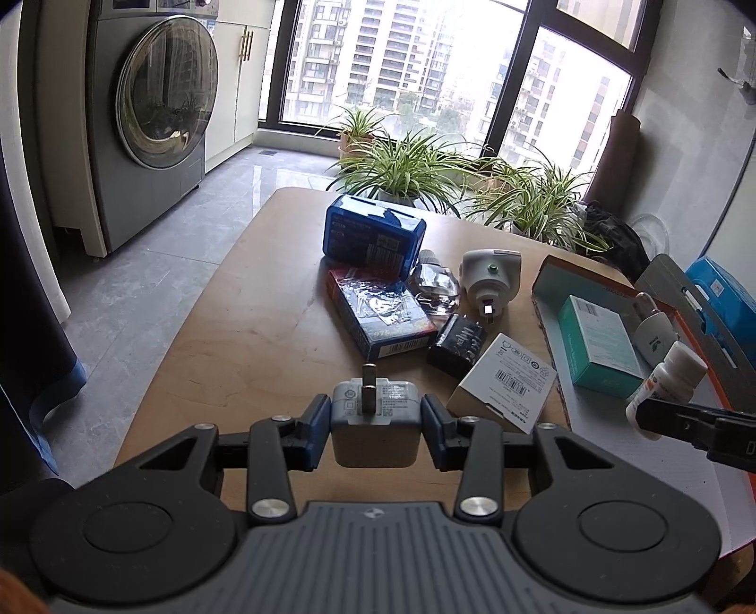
Which image half, right or left, should the arm drop a lid in so it is on the other side from the part of the washing machine seen at <151, 118>? -> Right.
If a background remover erased everything farther away than the nearer of the red-blue packet seen at <383, 312> and the white plug adapter, would the red-blue packet seen at <383, 312> be erased? -> Yes.
